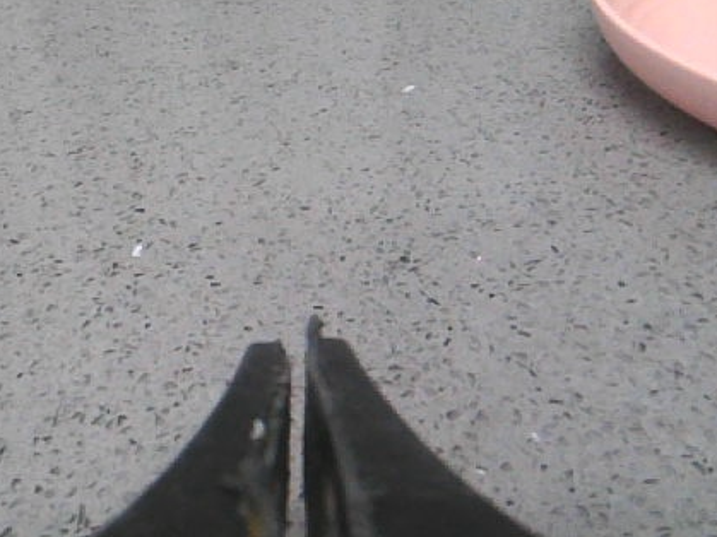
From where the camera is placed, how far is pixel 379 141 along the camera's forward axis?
26.1cm

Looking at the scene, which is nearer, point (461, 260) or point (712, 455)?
point (712, 455)

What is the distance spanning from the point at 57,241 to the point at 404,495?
166 millimetres

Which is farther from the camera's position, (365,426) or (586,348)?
(586,348)

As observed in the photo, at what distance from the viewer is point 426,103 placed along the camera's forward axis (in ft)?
0.925

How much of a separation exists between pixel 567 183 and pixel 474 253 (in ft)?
0.146

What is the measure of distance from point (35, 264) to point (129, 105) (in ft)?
0.284

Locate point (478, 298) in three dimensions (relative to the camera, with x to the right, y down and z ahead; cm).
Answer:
(2.8, 0.7, 20.5)

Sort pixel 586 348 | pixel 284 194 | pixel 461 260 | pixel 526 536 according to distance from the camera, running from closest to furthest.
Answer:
pixel 526 536, pixel 586 348, pixel 461 260, pixel 284 194

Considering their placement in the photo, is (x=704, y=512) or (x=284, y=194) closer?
(x=704, y=512)

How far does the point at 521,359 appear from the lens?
7.45 inches

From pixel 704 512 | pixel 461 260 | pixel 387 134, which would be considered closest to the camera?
pixel 704 512

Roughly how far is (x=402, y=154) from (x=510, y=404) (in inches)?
3.93

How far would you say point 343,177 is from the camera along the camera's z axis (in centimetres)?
24.5

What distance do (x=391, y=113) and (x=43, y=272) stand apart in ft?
0.406

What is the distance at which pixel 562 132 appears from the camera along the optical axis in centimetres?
26.7

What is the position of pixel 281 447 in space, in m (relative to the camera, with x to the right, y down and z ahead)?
(-0.008, 0.018, 0.088)

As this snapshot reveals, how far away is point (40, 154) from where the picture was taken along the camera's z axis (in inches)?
9.89

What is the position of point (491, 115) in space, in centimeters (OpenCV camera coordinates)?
(4.3, -5.0, 27.5)

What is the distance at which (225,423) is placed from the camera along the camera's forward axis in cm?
8.9

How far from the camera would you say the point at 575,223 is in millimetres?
230

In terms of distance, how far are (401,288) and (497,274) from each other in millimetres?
24

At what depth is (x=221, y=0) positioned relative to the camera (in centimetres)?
35.3
